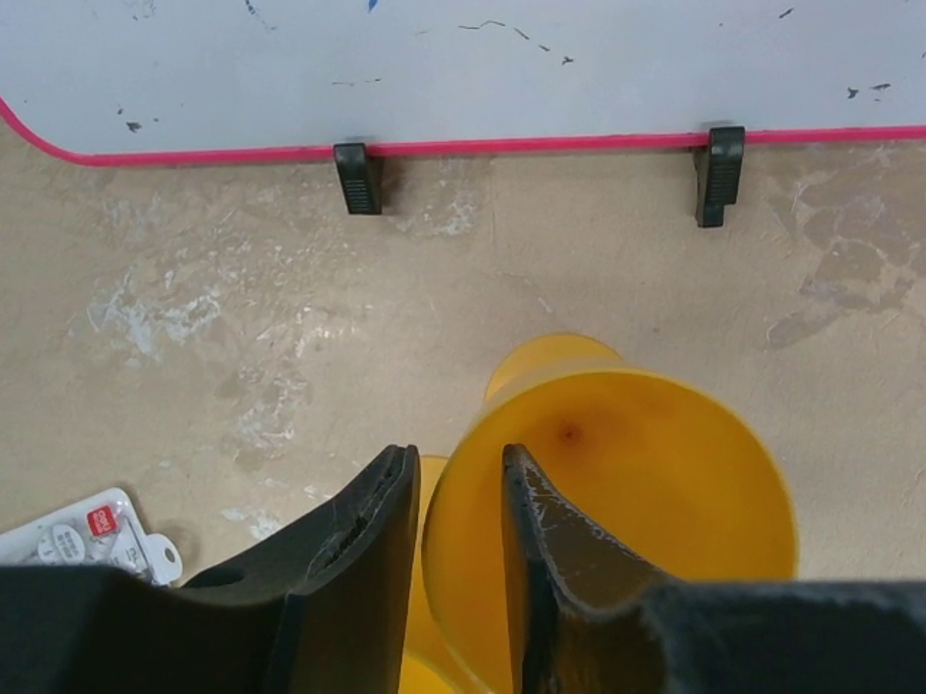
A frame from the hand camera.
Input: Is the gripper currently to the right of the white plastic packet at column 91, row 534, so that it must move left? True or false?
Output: True.
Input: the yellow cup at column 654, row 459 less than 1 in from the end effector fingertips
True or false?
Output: False.
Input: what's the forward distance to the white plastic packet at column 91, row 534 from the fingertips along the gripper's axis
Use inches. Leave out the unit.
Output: 2.4
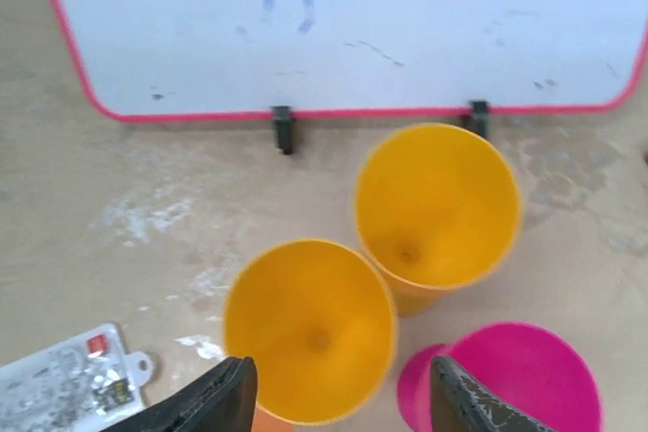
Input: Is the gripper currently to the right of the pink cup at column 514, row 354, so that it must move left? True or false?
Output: False.
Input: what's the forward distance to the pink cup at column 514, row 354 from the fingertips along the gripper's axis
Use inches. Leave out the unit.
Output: 2.8
